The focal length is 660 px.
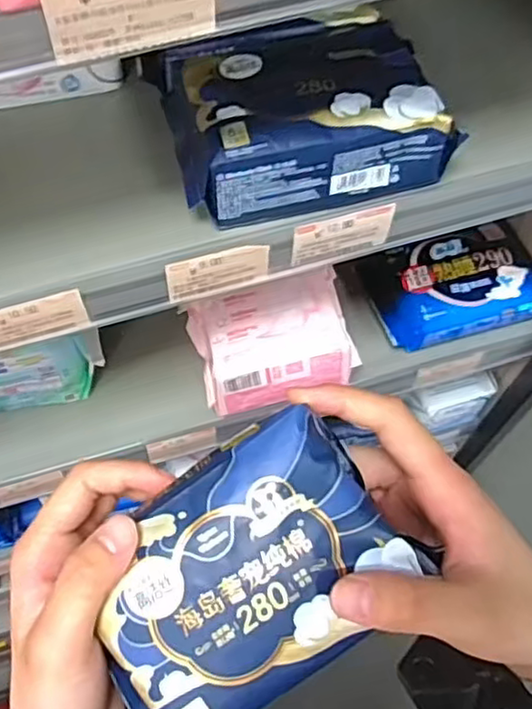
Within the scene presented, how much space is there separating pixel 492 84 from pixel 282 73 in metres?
0.164

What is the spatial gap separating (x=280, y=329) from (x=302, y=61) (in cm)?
17.3

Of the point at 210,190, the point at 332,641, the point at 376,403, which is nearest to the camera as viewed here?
the point at 332,641

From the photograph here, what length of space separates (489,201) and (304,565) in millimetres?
269

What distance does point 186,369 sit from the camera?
0.559m

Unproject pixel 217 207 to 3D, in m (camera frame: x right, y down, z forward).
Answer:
(-0.026, -0.074, 0.345)

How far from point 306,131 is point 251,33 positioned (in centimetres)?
9.6

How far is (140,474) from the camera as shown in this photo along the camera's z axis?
279 millimetres

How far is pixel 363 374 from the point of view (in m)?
0.553

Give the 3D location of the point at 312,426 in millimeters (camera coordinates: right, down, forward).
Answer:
(18, 30, 267)

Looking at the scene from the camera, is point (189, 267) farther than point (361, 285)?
No

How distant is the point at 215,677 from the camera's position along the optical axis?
243mm

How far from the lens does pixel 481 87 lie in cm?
44.4

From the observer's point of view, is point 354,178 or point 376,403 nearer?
point 376,403

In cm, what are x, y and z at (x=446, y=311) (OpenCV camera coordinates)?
(13.9, -3.1, 53.8)

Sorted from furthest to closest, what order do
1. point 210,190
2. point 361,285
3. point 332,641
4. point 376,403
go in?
point 361,285 → point 210,190 → point 376,403 → point 332,641

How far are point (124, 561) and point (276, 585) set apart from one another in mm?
59

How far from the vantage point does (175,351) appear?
55.6 centimetres

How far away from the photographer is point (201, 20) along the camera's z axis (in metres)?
0.233

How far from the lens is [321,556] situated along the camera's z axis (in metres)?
0.251

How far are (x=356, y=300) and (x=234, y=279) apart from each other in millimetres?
241

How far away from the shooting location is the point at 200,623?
0.804 feet

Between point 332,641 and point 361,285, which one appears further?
point 361,285
